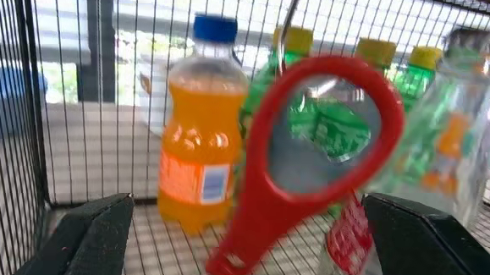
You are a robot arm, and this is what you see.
What's the actual width across the orange soda bottle? 5.4 cm
I need the length of the orange soda bottle. 16.7 cm
How far is the orange soda bottle from where the picture was taken? 24.9 cm
